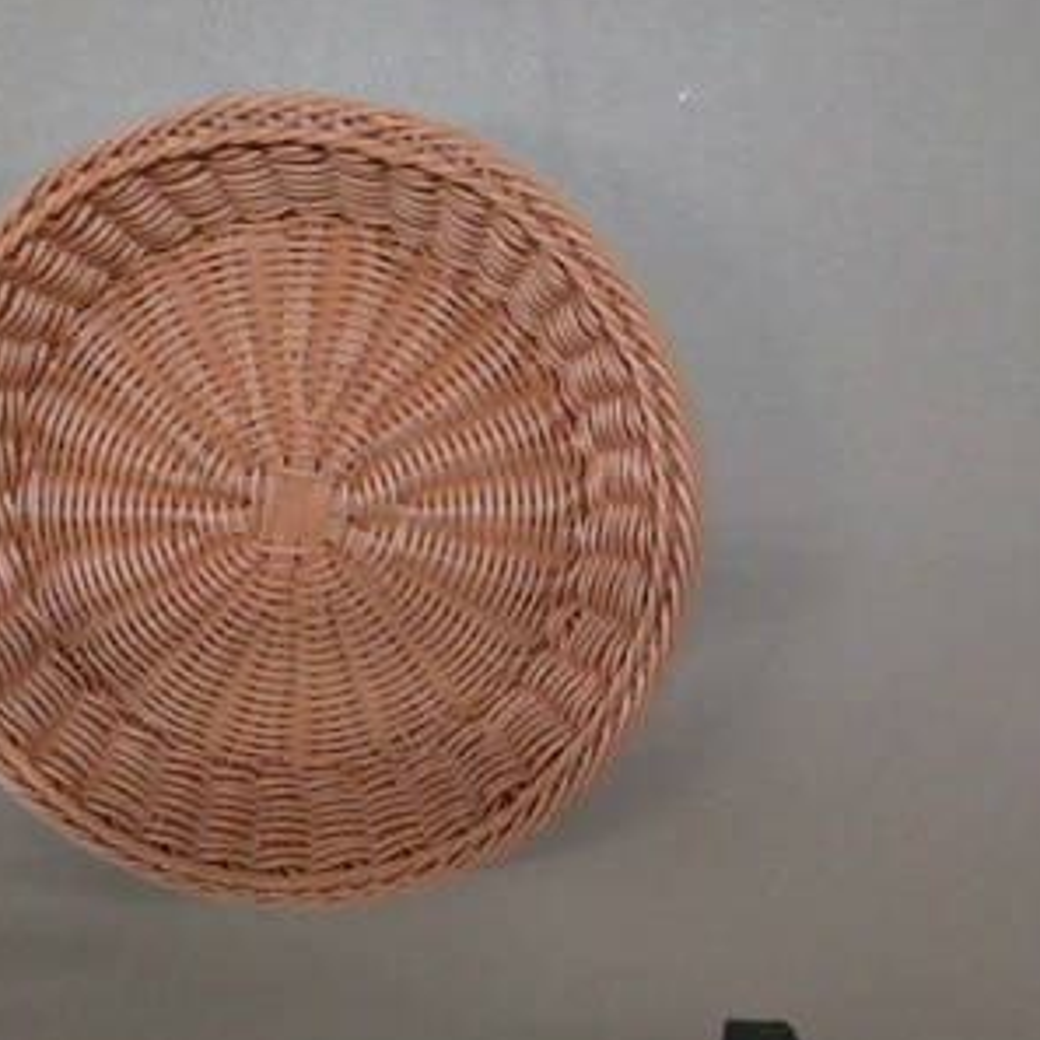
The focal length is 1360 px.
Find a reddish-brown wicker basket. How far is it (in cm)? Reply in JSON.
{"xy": [295, 446], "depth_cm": 52.5}
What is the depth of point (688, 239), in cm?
52.2
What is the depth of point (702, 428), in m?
0.537
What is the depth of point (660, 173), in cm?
51.6
